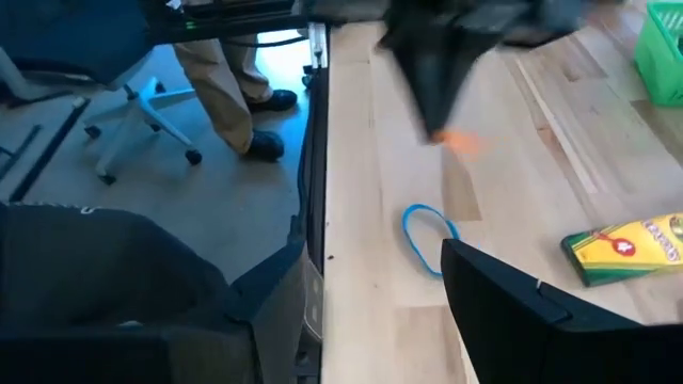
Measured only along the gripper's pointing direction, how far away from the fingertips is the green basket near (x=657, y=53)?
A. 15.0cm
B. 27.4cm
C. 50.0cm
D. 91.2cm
B.
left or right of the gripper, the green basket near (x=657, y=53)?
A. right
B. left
A.
